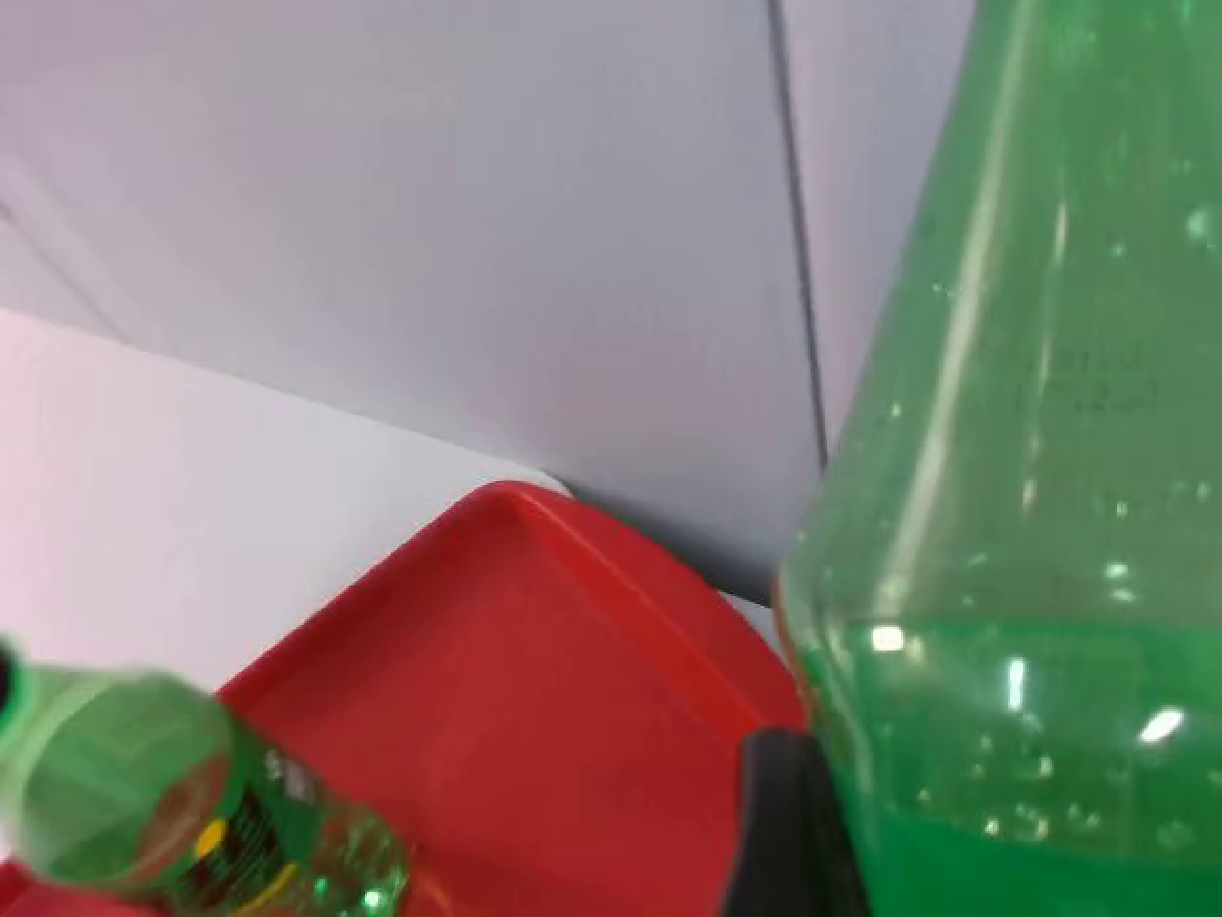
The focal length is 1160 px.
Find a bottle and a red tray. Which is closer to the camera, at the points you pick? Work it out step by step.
Bottle: at (142, 797), depth: about 31.4 cm
Red tray: at (537, 692), depth: about 47.8 cm
Compare the depths: 31.4 < 47.8
Closer to the camera: bottle
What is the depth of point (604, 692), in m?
0.471
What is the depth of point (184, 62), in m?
0.344
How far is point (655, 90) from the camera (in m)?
0.263
